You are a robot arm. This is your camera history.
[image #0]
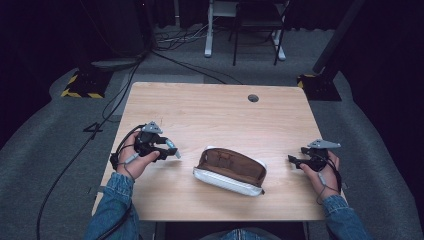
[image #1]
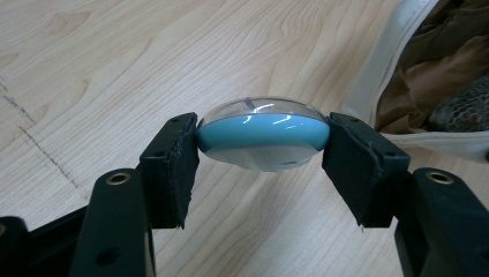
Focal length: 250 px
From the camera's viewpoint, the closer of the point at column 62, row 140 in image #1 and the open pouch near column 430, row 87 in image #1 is the point at column 62, row 140 in image #1.
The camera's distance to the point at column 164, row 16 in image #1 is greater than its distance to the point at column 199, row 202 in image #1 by 6.8 centimetres.
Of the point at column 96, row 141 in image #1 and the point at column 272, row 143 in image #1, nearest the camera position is the point at column 272, row 143 in image #1.
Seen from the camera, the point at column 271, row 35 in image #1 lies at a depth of 23.9 centimetres.
